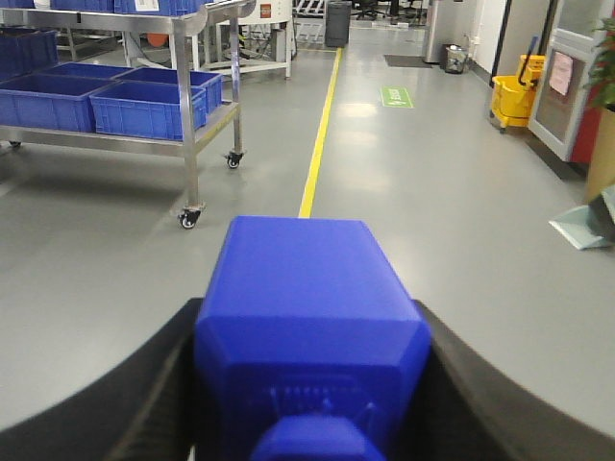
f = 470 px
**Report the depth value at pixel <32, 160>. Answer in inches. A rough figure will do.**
roughly 106 in

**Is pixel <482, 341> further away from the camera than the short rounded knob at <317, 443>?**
yes

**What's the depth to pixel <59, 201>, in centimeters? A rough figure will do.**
roughly 229 cm

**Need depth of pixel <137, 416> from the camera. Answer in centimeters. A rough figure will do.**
roughly 7 cm

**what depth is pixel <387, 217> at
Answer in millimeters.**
roughly 2329 mm

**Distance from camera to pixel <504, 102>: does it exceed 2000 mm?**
yes

